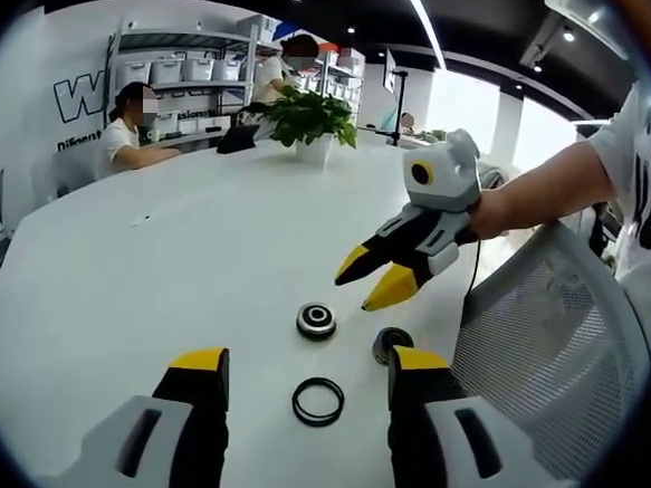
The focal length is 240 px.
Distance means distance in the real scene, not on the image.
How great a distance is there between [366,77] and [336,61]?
121.0cm

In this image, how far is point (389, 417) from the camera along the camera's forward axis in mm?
166

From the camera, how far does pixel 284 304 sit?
0.276 m

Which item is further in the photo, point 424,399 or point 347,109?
point 347,109

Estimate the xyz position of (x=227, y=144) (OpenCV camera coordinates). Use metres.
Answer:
(-0.433, -0.442, 0.919)

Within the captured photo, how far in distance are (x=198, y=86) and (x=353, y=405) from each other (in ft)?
8.386

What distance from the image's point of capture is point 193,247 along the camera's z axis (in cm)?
35.1

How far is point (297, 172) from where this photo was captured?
30.01 inches

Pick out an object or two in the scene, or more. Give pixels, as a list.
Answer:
- metal wheel [389,343]

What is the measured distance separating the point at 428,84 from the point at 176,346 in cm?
537.1

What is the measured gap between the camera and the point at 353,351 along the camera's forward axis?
0.229 meters

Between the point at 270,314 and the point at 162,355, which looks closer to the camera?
the point at 162,355

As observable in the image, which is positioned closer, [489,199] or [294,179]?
[489,199]

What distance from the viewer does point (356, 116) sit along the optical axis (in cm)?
397.5

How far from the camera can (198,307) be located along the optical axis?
249mm

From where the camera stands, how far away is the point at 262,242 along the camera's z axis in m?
0.385

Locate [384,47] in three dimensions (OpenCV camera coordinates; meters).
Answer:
(1.187, -3.825, 3.316)

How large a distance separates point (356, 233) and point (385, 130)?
1809mm
